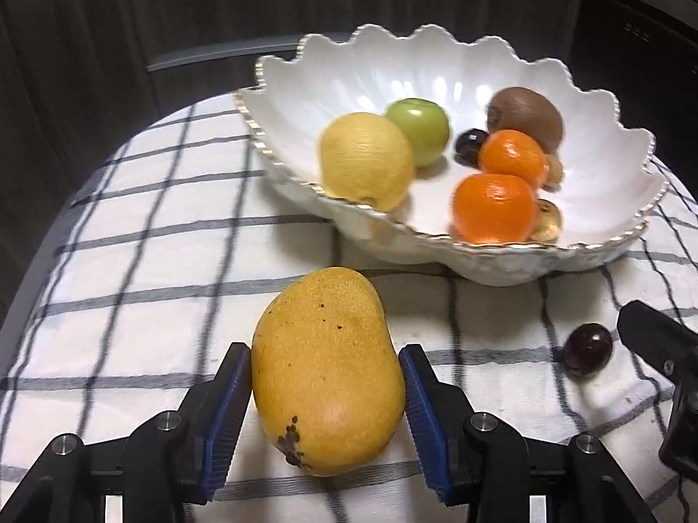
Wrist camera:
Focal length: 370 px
With a depth crop keeping only points farther than some threshold, which of the mango or the kiwi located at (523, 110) could be kept while the other is removed? Answer in JSON.

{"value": "the kiwi"}

A time-of-flight sensor at the camera times light round trips. Which gives the shorter round trip: the kiwi or the mango? Answer in JSON.

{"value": "the mango"}

Turned a quarter turn clockwise, would the mango sit above the kiwi in the picture? Answer in JSON.

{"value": "yes"}

Which of the mango or the kiwi sits with a smaller gap to the image's upper border? Answer in JSON.

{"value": "the kiwi"}

If the kiwi tows the mango behind it, which way is the pair heading in the image, right or left? Answer in JSON.

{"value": "right"}

